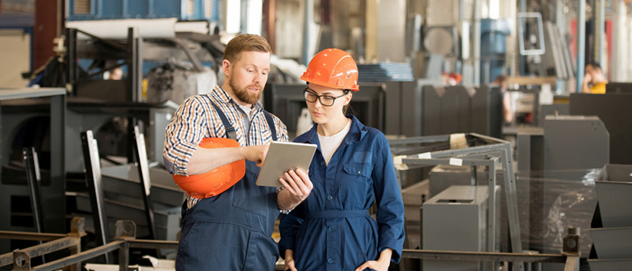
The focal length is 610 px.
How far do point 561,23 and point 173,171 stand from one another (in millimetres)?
18431

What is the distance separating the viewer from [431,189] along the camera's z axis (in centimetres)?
520

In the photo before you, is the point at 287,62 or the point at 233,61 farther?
the point at 287,62

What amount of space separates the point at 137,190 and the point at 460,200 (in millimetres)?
3044

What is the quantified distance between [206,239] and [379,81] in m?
5.77

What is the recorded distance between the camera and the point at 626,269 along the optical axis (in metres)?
3.40

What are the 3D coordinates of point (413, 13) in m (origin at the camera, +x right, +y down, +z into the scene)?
(3.15, -3.93, 19.81)

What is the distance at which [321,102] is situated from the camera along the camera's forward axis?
7.88ft

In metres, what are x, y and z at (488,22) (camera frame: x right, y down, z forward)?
(4.33, -2.85, 15.45)

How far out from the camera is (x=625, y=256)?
3.44 m

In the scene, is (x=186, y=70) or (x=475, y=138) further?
(x=186, y=70)

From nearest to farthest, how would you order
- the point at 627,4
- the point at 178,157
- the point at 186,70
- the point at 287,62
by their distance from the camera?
the point at 178,157
the point at 186,70
the point at 287,62
the point at 627,4

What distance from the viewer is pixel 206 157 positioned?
7.28 feet

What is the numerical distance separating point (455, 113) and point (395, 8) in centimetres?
726

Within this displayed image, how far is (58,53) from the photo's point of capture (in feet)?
23.0

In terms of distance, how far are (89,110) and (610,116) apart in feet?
17.8

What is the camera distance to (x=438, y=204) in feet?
12.9

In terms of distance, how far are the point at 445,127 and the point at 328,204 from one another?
5.37m

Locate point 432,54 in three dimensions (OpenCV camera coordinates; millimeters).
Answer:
(2626, -1820, 13805)

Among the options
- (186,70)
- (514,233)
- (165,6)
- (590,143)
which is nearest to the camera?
(514,233)

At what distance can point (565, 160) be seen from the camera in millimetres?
4938

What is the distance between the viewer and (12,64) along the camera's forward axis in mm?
17172

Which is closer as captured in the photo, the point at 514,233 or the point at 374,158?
the point at 374,158
